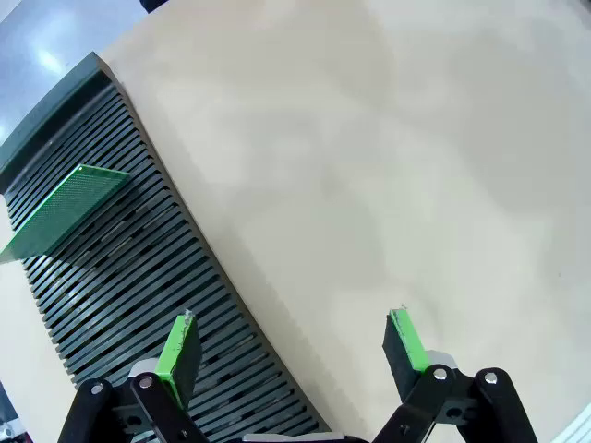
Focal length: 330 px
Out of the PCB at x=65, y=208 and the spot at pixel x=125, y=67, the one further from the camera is the spot at pixel x=125, y=67.
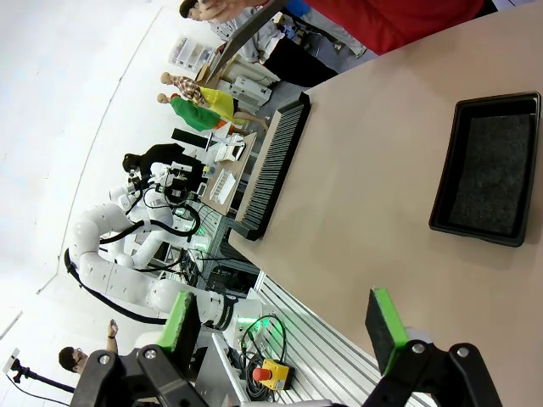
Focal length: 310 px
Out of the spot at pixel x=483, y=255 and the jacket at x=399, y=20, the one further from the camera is the jacket at x=399, y=20.
